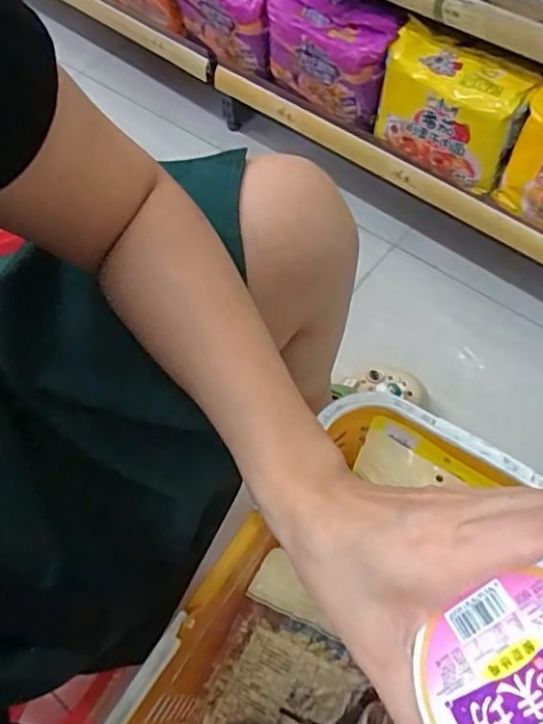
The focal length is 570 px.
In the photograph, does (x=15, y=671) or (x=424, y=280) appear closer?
(x=15, y=671)

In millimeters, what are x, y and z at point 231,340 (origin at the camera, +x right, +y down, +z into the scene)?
(-21, -11, 305)

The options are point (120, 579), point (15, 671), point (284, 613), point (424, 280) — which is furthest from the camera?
point (424, 280)

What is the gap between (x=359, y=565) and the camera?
0.241 metres

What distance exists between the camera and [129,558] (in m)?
0.452

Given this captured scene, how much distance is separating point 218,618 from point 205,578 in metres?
0.073

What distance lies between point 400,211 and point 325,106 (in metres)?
0.225

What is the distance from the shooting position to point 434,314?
0.952 m

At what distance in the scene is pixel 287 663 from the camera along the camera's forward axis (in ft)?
1.889

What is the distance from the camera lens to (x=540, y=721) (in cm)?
19.9

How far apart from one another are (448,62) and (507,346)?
0.433 meters

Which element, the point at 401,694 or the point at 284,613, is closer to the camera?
the point at 401,694

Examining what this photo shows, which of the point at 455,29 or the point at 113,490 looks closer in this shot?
the point at 113,490

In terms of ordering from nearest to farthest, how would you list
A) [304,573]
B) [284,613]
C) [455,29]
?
[304,573]
[284,613]
[455,29]

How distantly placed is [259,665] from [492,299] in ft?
2.100

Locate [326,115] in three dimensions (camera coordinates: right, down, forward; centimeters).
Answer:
(8.6, -38.6, 89.0)

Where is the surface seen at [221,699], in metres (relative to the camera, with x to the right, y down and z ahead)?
(-0.049, 0.335, 0.577)

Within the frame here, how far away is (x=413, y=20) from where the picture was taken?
29.57 inches

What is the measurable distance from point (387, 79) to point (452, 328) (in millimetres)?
397

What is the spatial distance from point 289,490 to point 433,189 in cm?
69.3

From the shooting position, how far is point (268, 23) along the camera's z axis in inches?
32.42

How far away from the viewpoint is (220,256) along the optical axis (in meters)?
0.337

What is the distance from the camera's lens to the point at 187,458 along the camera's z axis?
458mm
